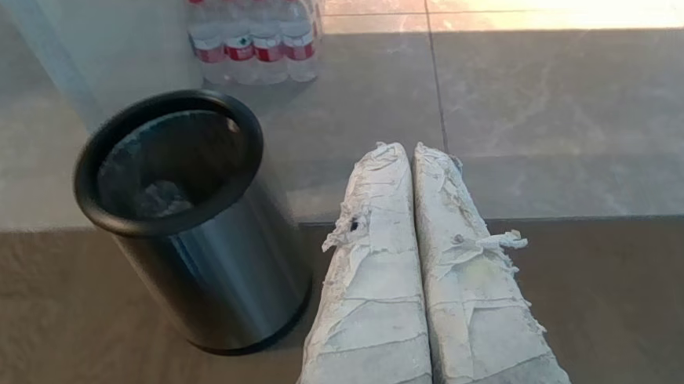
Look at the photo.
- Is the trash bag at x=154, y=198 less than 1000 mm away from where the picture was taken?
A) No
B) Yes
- B
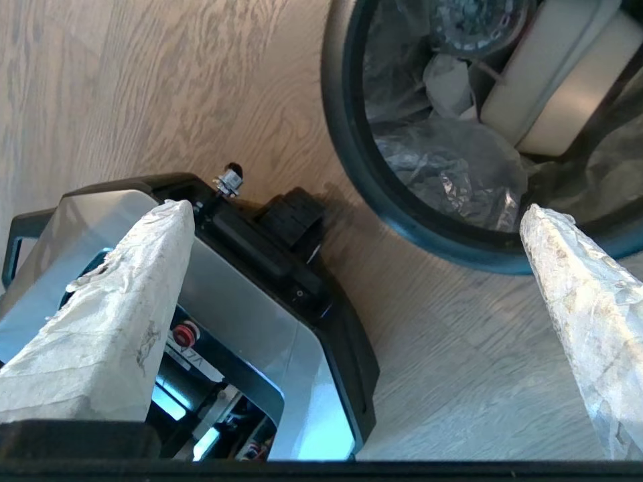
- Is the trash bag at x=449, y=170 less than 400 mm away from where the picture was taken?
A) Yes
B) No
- A
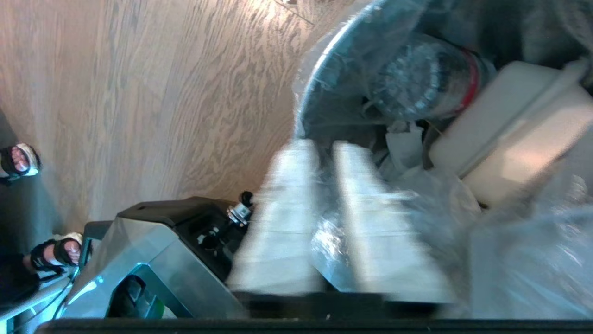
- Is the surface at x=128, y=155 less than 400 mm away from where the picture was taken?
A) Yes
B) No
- B
